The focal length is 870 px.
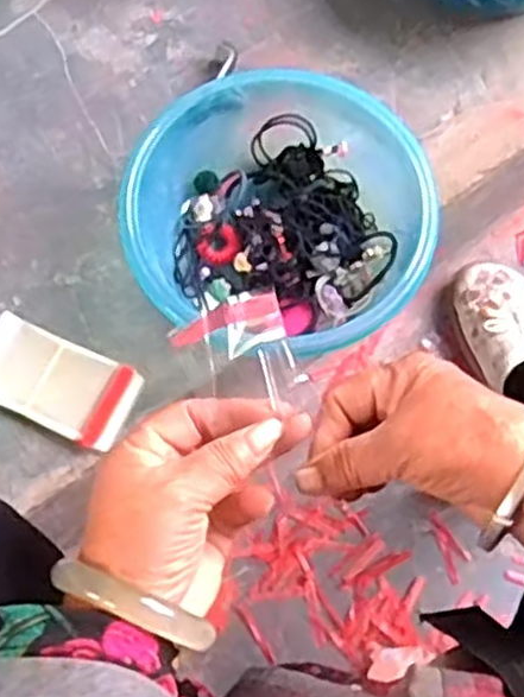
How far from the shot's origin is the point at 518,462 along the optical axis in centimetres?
35.9

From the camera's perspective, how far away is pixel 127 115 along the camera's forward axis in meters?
0.740

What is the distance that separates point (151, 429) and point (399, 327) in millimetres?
523

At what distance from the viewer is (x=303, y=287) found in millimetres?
666

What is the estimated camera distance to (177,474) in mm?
374

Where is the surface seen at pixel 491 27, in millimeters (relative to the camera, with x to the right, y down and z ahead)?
(206, -287, 785)

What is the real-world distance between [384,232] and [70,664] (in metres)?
0.431

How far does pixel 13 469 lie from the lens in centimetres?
63.8

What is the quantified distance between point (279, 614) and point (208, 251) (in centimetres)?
33.7

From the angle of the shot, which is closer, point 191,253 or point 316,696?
point 316,696

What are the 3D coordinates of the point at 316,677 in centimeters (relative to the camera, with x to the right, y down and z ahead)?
(2.5, 15.1, 39.6)

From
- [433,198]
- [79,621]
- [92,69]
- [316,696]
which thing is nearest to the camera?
[79,621]

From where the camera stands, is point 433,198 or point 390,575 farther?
point 390,575

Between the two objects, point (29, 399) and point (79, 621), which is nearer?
point (79, 621)

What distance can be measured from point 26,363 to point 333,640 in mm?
369

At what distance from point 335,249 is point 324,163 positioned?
0.085 metres

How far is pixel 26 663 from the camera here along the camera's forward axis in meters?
0.337

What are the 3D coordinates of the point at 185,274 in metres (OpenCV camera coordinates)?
(-0.060, -0.058, 0.686)

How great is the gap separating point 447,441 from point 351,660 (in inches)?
18.70

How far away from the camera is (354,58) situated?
2.519 feet

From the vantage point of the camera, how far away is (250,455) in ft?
1.278

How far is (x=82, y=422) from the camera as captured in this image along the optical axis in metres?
0.643

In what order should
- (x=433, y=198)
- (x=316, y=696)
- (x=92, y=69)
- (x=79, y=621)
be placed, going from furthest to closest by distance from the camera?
(x=92, y=69) > (x=433, y=198) > (x=316, y=696) > (x=79, y=621)
